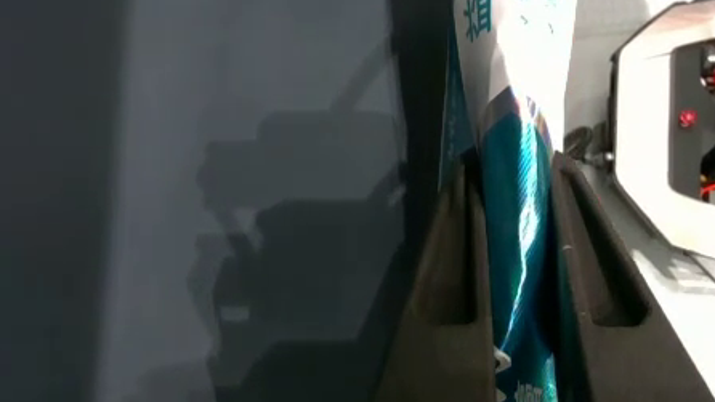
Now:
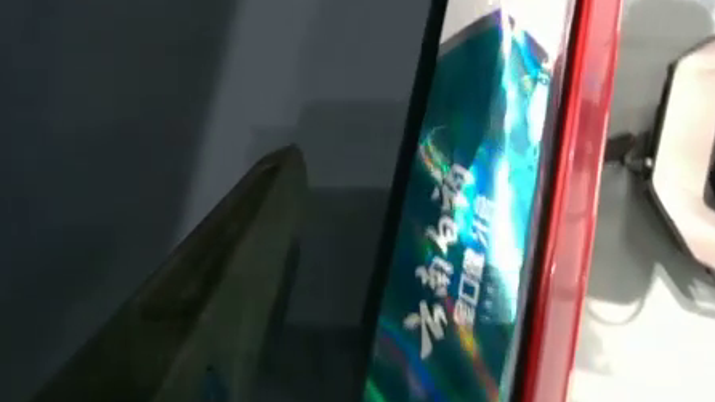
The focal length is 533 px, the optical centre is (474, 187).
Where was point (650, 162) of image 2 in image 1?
[610, 156]
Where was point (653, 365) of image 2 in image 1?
hidden
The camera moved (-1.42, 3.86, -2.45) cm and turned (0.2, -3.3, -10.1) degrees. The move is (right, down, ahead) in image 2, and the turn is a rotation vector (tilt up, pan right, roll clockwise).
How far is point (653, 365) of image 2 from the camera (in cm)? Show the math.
Same point in image 1: hidden, so can't triangulate
Estimated depth ~ 105.2 cm
